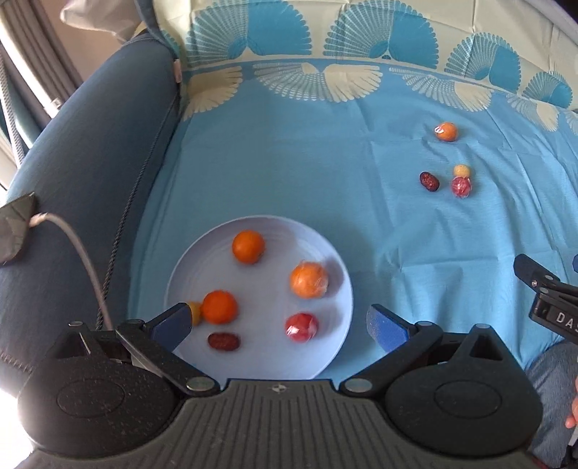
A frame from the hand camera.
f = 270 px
depth at the sofa armrest seen at (90,173)	26.3 cm
camera depth of the wrapped orange fruit seen at (309,279)	26.6 cm
closer to camera (the wrapped red fruit seen at (301,326) vs the spot at pixel (222,96))	the wrapped red fruit seen at (301,326)
